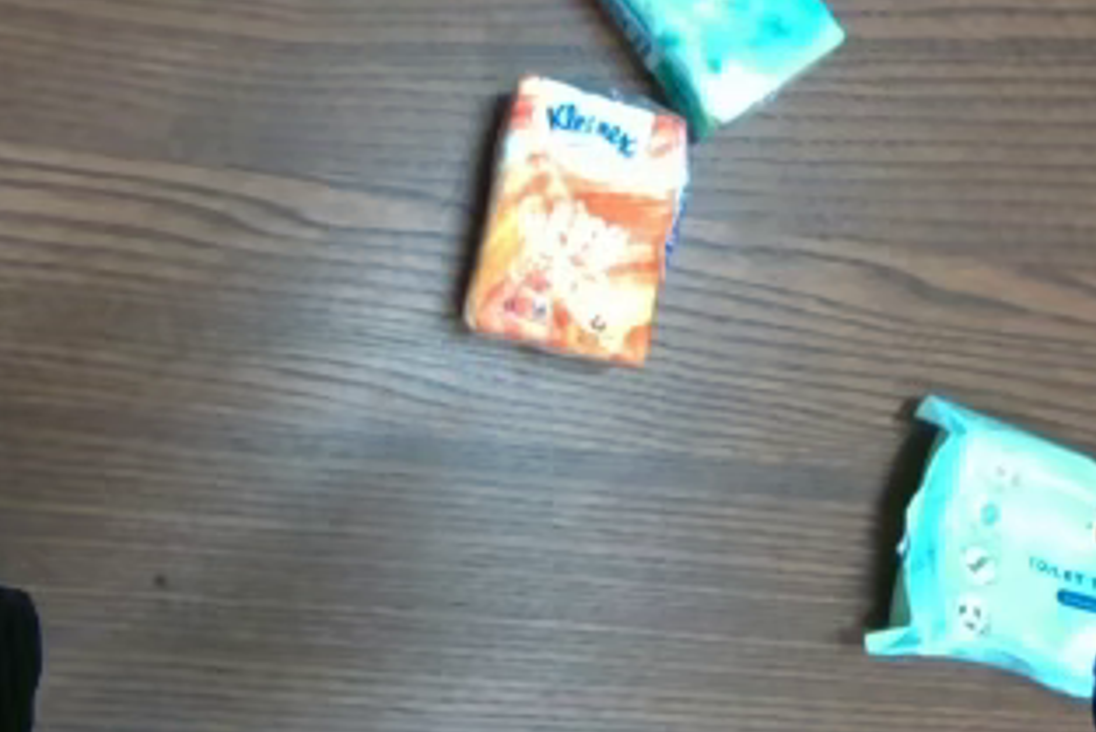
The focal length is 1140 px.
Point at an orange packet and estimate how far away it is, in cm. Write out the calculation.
Location: (590, 180)
Opposite edges: (552, 347), (607, 101)
Apparent size = sqrt((607 - 552)^2 + (347 - 101)^2) = 252 px
Actual size: about 7.1 cm
Distance from the camera = focal length * actual size / apparent size = 1140 * 7.1 / 252 = 32.1 cm
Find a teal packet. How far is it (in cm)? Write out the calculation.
Location: (1038, 530)
Opposite edges: (1043, 683), (1094, 465)
Apparent size = sqrt((1094 - 1043)^2 + (683 - 465)^2) = 224 px
Actual size: about 6.7 cm
Distance from the camera = focal length * actual size / apparent size = 1140 * 6.7 / 224 = 34.1 cm
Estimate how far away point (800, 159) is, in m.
0.37
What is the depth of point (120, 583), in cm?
30.7
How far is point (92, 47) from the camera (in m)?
0.32
